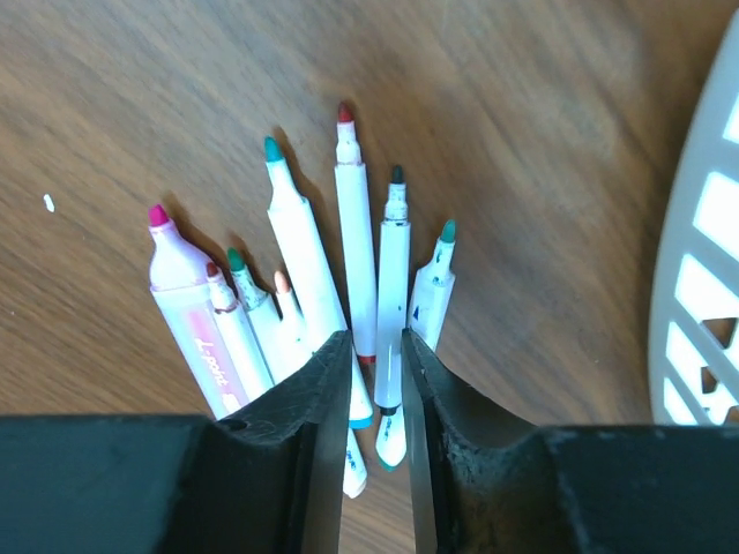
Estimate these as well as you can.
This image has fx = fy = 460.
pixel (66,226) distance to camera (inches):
5.7
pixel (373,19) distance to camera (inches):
4.6
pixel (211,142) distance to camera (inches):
5.2
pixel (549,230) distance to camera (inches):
5.7
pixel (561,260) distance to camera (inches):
5.9
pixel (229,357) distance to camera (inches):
6.2
